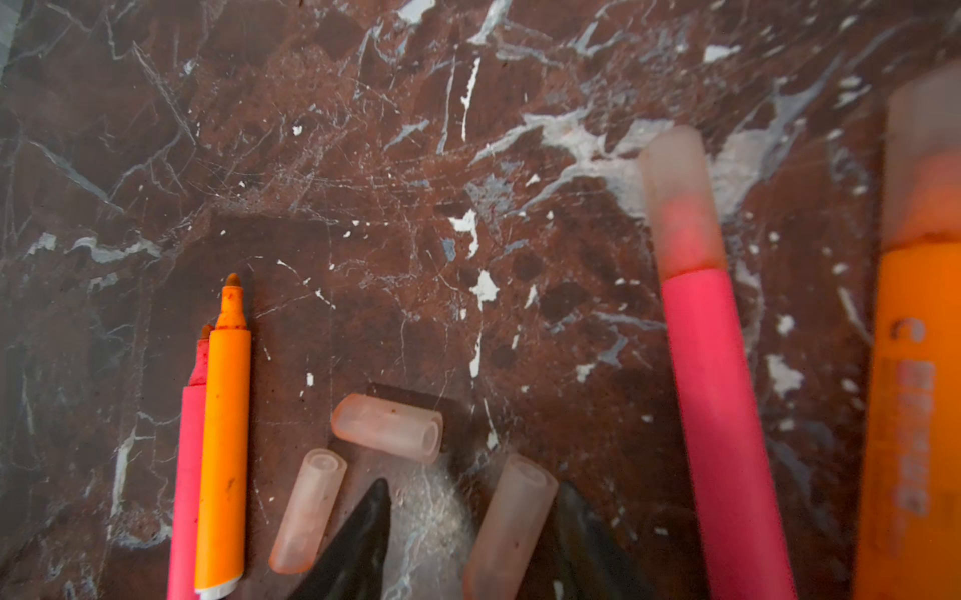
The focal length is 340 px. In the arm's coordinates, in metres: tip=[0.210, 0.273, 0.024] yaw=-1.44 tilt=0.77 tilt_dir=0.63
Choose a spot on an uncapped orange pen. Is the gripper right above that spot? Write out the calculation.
Uncapped orange pen: at (223, 431)
Going straight down, the gripper lands at: (483, 480)
Offset right in the picture ~ -0.110 m
Offset up in the picture ~ 0.009 m
Picture right, in the arm's axes = (cos(yaw), sin(yaw)) = (cos(-1.44), sin(-1.44)) = (0.130, -0.991)
Picture up, in the arm's axes = (-sin(yaw), cos(yaw)) = (0.991, 0.130)
Move = offset right * picture right + offset up * picture up = -0.110 * (0.130, -0.991) + 0.009 * (0.991, 0.130) = (-0.005, 0.110) m
Goal = tip + move = (0.210, 0.273) + (-0.005, 0.110) = (0.205, 0.383) m
Distance to move = sqrt((-0.005)**2 + 0.110**2) = 0.110 m
Lined up (within 0.02 m)? 0.110 >= 0.02, so no
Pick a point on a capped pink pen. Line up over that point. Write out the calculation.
Capped pink pen: at (712, 389)
Going straight down, the gripper lands at: (483, 480)
Offset right in the picture ~ 0.062 m
Offset up in the picture ~ 0.028 m
Picture right, in the arm's axes = (cos(yaw), sin(yaw)) = (cos(-1.44), sin(-1.44)) = (0.130, -0.991)
Picture up, in the arm's axes = (-sin(yaw), cos(yaw)) = (0.991, 0.130)
Move = offset right * picture right + offset up * picture up = 0.062 * (0.130, -0.991) + 0.028 * (0.991, 0.130) = (0.036, -0.058) m
Goal = tip + move = (0.210, 0.273) + (0.036, -0.058) = (0.246, 0.215) m
Distance to move = sqrt(0.036**2 + (-0.058)**2) = 0.068 m
Lined up before the move (within 0.02 m)? 0.068 >= 0.02, so no
